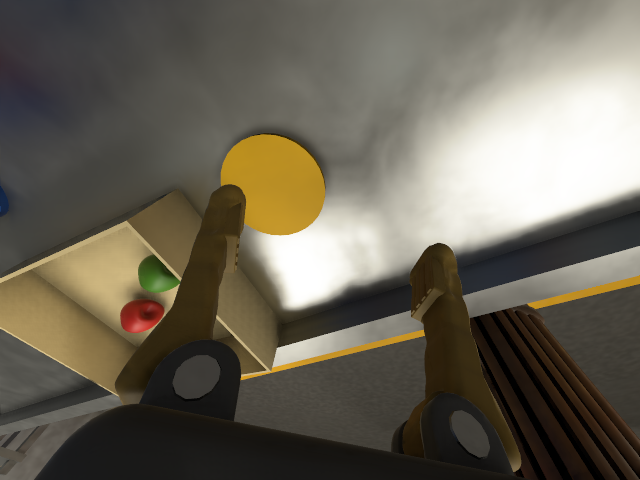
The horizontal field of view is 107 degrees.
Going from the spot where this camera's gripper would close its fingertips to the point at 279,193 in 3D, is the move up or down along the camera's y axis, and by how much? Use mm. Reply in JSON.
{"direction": "up", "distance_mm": 33}

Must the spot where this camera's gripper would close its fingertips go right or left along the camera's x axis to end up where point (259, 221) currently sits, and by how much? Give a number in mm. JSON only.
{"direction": "left", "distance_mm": 58}

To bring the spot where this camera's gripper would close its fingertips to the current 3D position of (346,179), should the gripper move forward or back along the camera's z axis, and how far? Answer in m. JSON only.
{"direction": "forward", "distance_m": 0.041}

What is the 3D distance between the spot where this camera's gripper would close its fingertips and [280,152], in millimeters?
73

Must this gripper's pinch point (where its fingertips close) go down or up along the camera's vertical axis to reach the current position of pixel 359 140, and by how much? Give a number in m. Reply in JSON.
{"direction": "up", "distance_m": 0.065}

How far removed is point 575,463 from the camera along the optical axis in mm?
345

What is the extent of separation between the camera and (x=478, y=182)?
170 mm

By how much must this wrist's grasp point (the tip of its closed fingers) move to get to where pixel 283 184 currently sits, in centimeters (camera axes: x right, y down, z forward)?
(-3.5, -3.9, 4.0)

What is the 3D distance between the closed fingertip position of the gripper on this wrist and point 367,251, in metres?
0.084

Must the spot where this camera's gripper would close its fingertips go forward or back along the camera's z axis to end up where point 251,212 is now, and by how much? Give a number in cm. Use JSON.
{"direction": "forward", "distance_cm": 5.5}

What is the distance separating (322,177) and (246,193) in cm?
6.1

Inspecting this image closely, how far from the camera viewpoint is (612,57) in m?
0.128

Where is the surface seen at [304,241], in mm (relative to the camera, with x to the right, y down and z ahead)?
(-14, 1, 210)

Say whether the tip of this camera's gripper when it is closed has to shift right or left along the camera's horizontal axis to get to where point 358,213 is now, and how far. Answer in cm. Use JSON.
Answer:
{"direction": "right", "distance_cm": 2.3}

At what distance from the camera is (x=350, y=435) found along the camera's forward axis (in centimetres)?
263.5

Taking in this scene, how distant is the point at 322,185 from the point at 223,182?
0.075m

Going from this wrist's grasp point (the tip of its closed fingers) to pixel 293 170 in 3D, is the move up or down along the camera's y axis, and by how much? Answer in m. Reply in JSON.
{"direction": "up", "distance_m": 0.047}

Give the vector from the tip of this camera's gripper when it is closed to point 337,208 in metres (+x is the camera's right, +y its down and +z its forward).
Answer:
(0.006, -0.023, 0.054)

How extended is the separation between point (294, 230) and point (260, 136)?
7.5 centimetres

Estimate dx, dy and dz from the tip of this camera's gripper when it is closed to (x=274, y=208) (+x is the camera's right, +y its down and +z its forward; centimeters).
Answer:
(-4.4, -2.2, 5.2)
